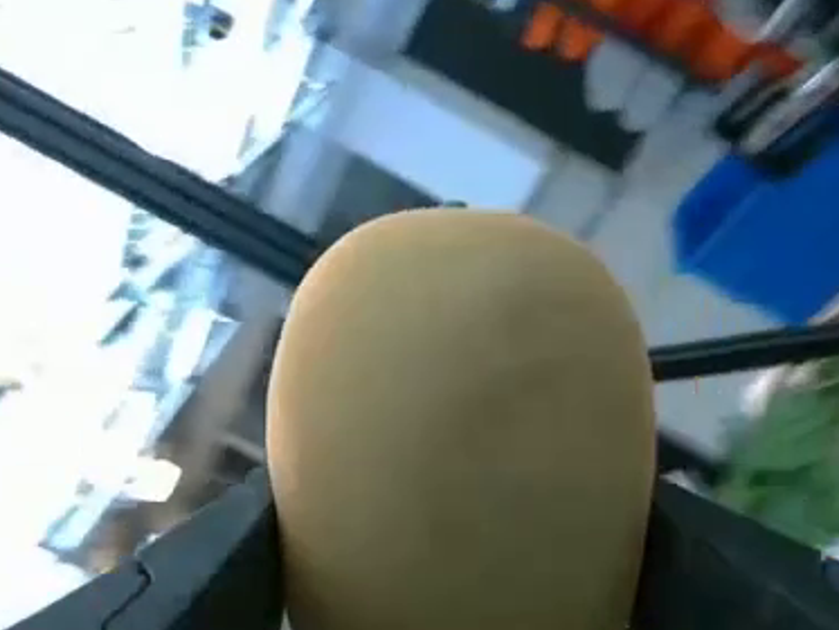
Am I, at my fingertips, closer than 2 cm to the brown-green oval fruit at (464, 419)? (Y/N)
N
